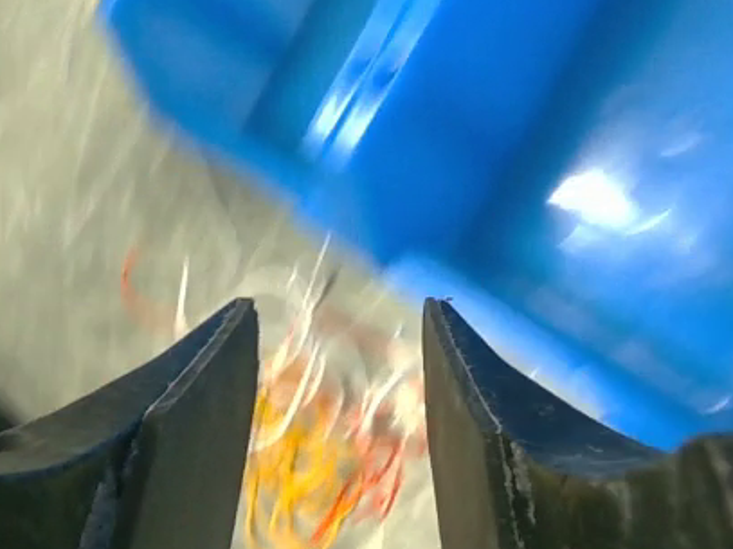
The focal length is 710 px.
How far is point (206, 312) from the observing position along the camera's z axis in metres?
0.405

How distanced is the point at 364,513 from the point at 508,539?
0.965 feet

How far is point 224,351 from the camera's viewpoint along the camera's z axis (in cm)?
11.3

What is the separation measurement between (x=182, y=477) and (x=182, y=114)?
305 mm

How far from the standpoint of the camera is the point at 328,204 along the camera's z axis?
266 mm

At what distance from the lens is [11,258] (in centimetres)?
50.0

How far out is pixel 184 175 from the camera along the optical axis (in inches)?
16.84

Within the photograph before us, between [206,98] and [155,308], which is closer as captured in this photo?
[206,98]

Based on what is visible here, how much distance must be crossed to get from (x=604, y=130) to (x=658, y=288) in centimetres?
7.3

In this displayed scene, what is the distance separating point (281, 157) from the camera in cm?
38.9

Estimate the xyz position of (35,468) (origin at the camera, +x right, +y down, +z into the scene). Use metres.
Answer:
(-0.028, 0.017, 0.061)

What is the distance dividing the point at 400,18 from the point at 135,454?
19.5 cm

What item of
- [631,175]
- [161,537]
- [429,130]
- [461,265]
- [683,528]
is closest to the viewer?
[683,528]

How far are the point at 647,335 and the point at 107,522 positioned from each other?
0.857ft

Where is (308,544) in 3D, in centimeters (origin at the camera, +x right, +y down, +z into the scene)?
(-2.8, 13.1, 35.4)

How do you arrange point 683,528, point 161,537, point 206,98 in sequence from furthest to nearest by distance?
point 206,98
point 161,537
point 683,528

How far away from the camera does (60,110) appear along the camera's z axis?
1.626 ft

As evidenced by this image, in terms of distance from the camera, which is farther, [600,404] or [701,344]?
[701,344]

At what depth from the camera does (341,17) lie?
0.382 meters

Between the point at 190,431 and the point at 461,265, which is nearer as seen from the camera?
the point at 190,431

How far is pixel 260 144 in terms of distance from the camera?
0.397 m

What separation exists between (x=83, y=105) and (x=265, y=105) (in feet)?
0.540

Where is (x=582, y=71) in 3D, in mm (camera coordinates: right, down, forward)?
(98, -92, 314)
